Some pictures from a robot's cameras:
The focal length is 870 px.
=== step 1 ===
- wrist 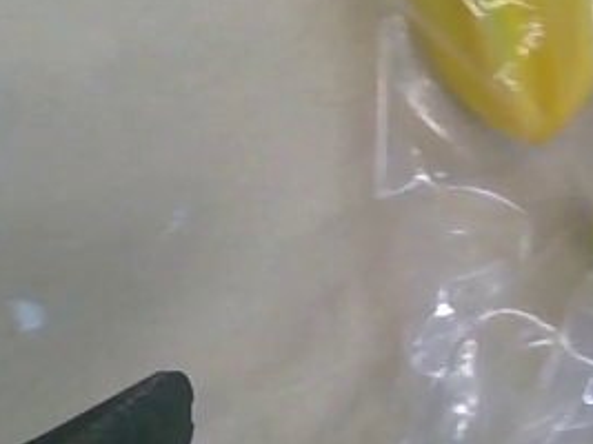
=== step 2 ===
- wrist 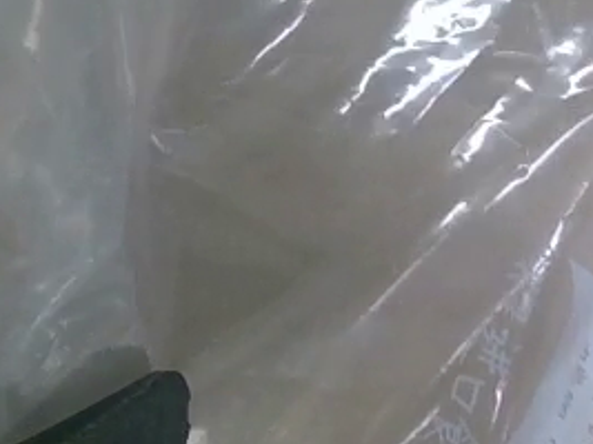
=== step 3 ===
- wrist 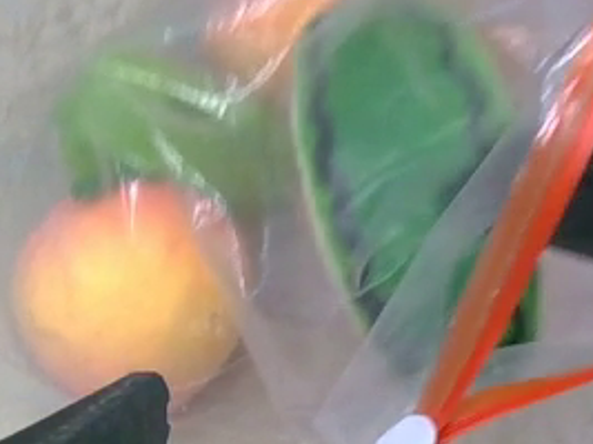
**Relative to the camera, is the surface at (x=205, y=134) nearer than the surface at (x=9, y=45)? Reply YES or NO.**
YES.

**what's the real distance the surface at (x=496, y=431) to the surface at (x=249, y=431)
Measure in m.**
Approximately 0.101 m.

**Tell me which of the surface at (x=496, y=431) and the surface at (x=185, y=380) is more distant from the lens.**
The surface at (x=496, y=431) is further.

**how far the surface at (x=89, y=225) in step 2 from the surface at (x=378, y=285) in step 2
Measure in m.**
Estimated: 0.057 m.

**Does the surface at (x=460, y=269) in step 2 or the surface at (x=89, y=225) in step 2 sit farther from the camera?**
Probably the surface at (x=460, y=269) in step 2.

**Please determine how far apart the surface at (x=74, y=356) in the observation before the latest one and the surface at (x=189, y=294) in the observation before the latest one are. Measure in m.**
Around 0.022 m, point to point.

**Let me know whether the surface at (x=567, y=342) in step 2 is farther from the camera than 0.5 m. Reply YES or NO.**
NO.

